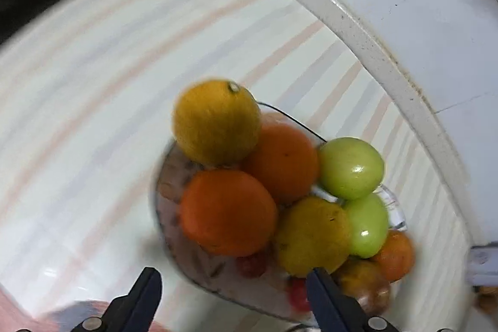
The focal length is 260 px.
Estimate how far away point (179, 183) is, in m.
0.19
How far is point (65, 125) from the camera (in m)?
0.18
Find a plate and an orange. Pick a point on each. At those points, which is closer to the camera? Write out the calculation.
Plate: at (213, 272), depth ~ 19.3 cm
Orange: at (227, 212), depth ~ 15.4 cm
Comparison: 15.4 < 19.3
Answer: orange
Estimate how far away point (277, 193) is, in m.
0.19
